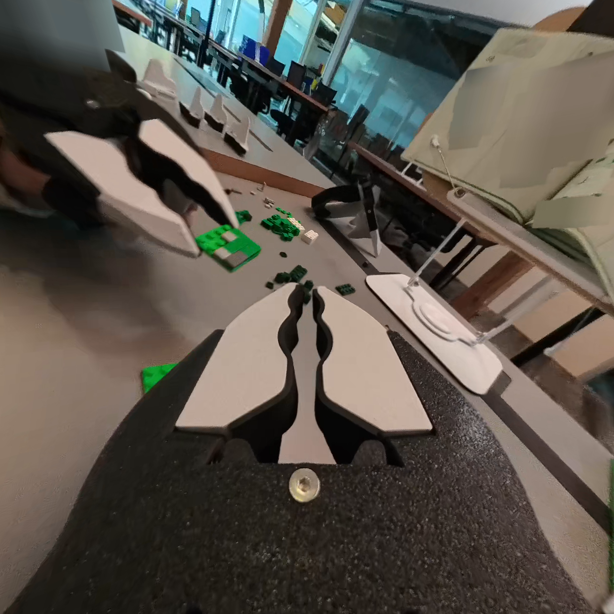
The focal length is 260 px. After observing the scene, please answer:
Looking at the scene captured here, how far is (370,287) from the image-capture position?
0.408 meters

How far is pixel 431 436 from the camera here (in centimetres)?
6.2

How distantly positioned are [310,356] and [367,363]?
0.162 m

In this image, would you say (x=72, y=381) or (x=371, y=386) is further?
(x=72, y=381)

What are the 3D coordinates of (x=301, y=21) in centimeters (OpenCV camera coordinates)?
(-10.2, -551.0, 497.3)

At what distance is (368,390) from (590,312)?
1520mm

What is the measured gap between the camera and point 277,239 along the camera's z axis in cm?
37.9

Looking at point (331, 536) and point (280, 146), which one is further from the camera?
point (280, 146)

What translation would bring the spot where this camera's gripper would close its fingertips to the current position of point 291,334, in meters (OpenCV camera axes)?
(-0.006, 0.020, -0.044)

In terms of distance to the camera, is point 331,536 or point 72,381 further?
point 72,381

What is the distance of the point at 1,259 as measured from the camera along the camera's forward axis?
172mm

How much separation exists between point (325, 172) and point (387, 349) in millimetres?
5191

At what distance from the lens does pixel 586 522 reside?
0.249 meters

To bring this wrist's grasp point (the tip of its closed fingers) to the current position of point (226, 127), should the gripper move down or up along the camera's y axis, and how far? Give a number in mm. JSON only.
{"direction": "up", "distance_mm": 372}

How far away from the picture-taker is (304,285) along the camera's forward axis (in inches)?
12.35

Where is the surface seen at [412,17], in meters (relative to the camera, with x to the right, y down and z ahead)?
(1.557, -4.297, 3.819)

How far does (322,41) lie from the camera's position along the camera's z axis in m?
4.985

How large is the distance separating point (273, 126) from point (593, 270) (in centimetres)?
580.5

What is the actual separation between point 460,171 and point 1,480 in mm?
463

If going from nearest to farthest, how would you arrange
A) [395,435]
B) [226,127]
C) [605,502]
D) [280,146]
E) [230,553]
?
[230,553] → [395,435] → [605,502] → [226,127] → [280,146]

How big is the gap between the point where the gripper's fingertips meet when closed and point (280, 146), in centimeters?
76.3

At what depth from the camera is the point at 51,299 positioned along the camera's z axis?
16.9 cm

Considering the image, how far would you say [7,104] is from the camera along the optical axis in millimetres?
132

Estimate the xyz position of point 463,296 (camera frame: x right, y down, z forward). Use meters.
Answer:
(1.374, -0.094, 2.262)

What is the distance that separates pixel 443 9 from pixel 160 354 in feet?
17.593

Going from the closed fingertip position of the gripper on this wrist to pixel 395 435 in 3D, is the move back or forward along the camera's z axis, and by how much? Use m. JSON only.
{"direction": "back", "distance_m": 0.081}

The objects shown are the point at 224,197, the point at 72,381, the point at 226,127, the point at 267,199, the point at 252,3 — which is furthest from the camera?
the point at 252,3
